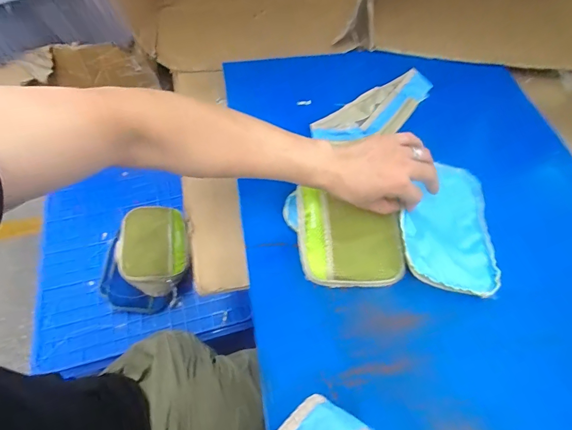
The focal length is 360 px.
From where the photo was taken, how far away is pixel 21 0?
0.70m

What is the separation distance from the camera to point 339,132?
56.4 cm

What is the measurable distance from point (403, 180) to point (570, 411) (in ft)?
1.22

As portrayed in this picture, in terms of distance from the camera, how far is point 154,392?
45.0cm

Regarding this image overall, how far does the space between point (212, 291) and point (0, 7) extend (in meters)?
0.72

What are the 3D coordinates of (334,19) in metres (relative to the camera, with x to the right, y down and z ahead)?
(0.118, -0.470, 0.875)

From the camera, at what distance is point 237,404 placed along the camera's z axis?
451mm

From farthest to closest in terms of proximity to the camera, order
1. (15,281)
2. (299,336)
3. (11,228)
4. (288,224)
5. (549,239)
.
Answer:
1. (11,228)
2. (15,281)
3. (549,239)
4. (288,224)
5. (299,336)

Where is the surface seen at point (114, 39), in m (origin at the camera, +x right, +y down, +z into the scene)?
(-0.385, -0.395, 0.818)

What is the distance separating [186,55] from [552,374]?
0.84 meters

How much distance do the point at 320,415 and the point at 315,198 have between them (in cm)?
28.4

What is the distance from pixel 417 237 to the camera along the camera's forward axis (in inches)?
18.78

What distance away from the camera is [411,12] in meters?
1.10

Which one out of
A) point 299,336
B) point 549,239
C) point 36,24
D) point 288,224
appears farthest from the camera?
point 36,24

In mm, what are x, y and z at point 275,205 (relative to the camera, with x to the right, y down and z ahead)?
(-15, -13, 528)

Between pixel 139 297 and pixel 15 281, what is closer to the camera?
pixel 139 297

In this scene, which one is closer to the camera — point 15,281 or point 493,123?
point 493,123

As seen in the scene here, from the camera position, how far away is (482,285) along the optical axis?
0.46 meters

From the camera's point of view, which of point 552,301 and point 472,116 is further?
point 472,116

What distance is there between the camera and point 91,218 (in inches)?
35.68

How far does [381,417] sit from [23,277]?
1199 mm

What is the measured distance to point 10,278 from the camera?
3.726ft

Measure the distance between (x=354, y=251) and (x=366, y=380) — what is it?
15.8cm
